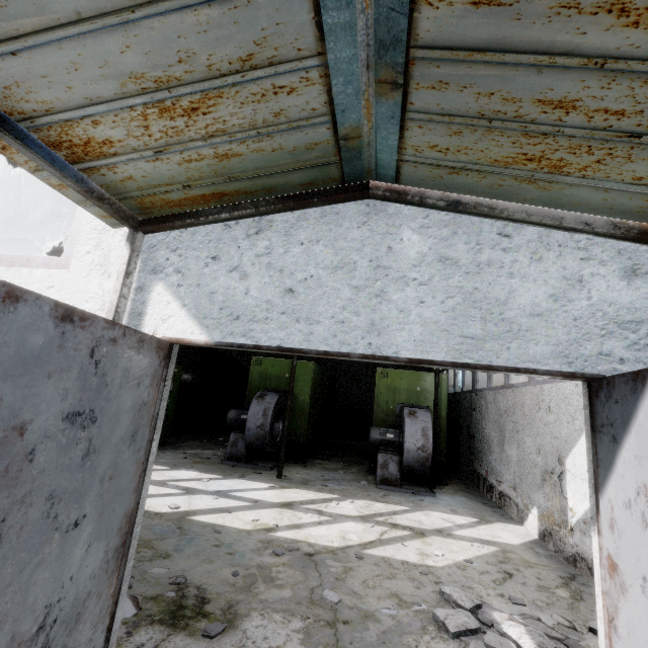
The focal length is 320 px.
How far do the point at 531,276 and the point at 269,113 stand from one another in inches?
60.0

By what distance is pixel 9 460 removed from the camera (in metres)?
1.01

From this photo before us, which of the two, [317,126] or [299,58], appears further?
[317,126]

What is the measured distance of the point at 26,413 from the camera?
3.44 feet

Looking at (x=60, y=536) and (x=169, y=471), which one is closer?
(x=60, y=536)

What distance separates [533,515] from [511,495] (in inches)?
37.5

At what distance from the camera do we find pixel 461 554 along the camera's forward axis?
15.1 ft

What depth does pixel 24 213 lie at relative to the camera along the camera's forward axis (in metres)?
11.0

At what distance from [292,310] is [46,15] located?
142 centimetres

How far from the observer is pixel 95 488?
4.69 feet

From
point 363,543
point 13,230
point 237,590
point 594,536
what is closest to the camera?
point 594,536

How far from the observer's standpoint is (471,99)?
125 cm

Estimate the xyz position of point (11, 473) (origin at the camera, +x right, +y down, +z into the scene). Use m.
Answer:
(-0.98, 0.47, 1.02)

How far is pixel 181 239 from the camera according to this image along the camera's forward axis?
2127 millimetres

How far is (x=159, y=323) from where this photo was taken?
79.0 inches

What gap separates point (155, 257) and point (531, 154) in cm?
215

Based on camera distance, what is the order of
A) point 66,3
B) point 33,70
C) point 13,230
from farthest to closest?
point 13,230 → point 33,70 → point 66,3

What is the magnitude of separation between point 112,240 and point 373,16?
2.02m

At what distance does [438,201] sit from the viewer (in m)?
1.77

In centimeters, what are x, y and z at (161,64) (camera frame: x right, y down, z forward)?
(-59, -95, 118)

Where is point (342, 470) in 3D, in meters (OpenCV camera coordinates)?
(0.53, 4.17, 9.24)

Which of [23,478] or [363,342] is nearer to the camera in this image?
[23,478]

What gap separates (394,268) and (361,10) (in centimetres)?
110
